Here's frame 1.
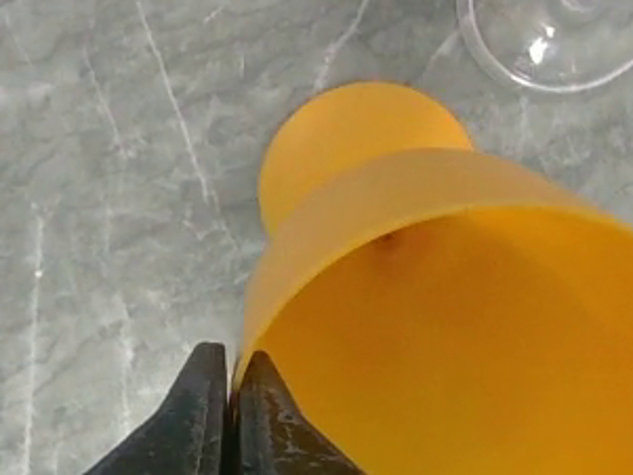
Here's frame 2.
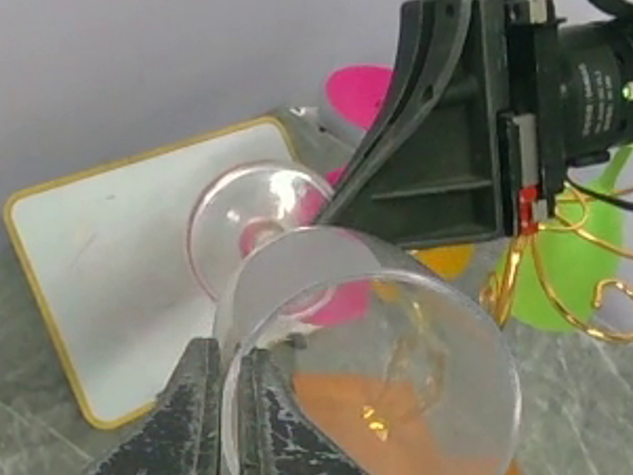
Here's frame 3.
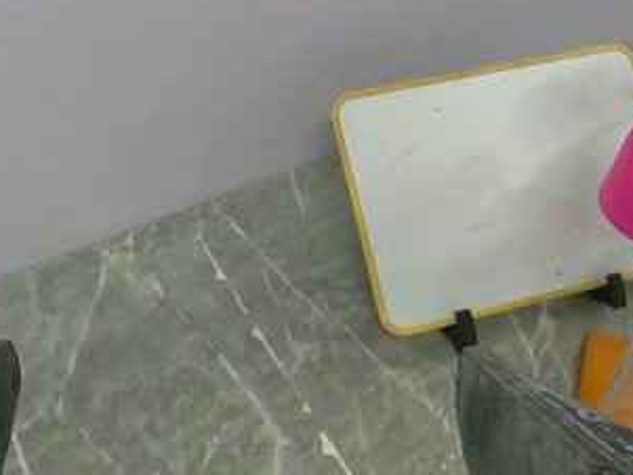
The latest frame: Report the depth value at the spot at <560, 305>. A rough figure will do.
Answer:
759 mm
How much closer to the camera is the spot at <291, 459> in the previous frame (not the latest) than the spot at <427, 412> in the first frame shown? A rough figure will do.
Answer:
93 mm
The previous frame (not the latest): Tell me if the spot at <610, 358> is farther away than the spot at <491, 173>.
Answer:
yes
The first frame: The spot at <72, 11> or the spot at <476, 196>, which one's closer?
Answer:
the spot at <476, 196>
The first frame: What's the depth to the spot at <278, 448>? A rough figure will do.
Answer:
101 mm
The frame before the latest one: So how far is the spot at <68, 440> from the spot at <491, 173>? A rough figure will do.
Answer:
256 mm
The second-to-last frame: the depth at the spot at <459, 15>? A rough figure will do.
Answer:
329 mm
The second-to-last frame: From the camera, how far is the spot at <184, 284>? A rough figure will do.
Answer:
731 mm
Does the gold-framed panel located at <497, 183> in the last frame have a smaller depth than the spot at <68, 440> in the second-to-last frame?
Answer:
no
